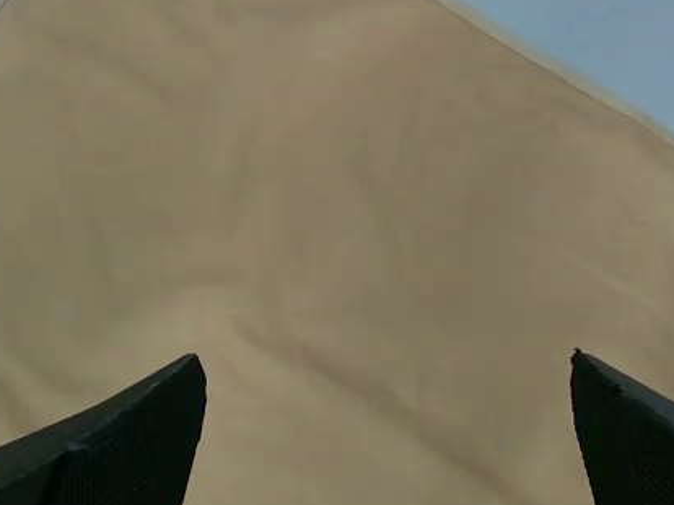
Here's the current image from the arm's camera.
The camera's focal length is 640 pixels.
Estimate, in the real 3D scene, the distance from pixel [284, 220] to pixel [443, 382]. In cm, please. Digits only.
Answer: 12.9
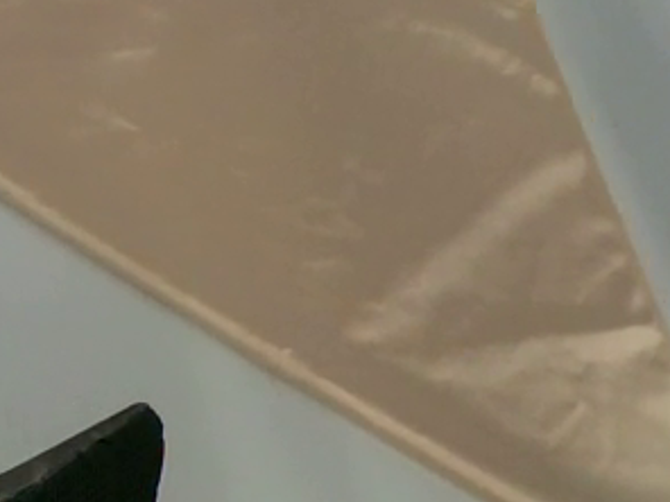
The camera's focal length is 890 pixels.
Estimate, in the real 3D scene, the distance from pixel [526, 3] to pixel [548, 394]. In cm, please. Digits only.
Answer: 27.9
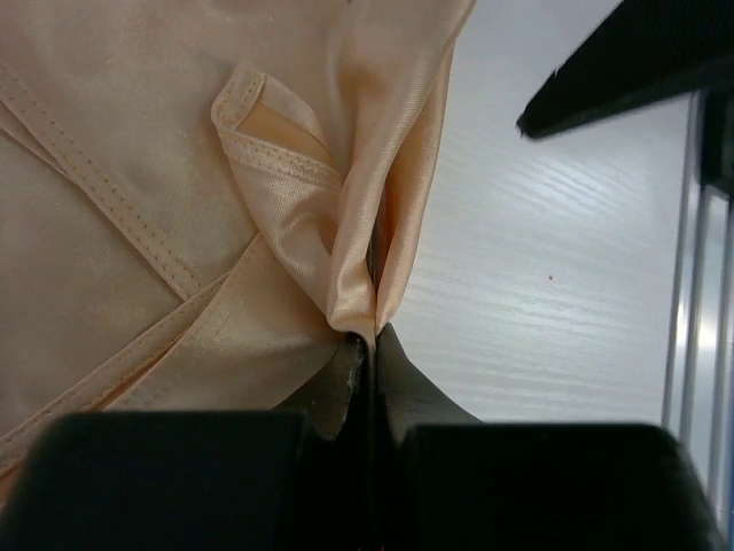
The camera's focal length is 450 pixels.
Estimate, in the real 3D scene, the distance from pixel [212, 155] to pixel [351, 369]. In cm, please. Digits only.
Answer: 7.6
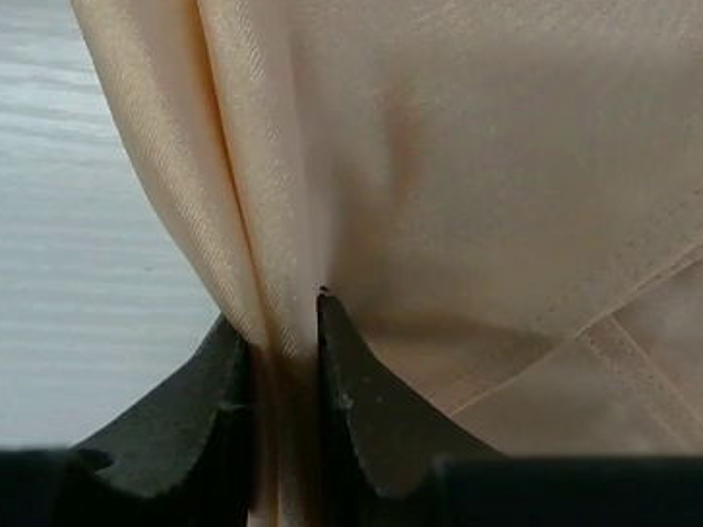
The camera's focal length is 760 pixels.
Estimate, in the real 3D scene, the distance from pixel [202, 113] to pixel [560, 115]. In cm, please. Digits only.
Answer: 6.0
